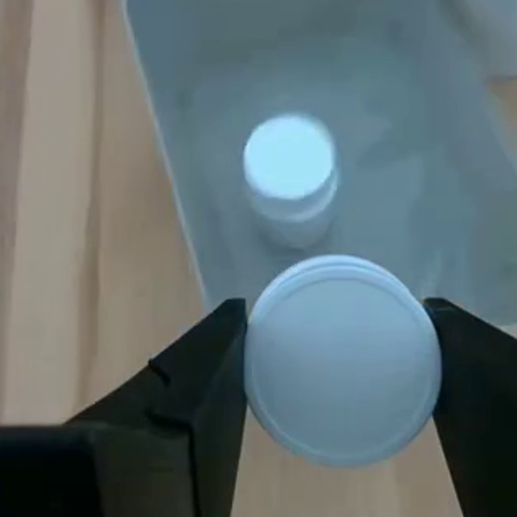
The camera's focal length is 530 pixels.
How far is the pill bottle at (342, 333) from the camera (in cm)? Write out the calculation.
Actual size ≈ 3.6 cm
Edge pixels: (342, 256), (342, 465)
Size in pixels = 465 − 256 = 209 px
Depth = focal length × actual size / size in pixels = 530 × 3.6 / 209 = 9.1 cm
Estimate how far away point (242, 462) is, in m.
0.241
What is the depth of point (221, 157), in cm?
28.2
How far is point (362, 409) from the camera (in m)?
0.092
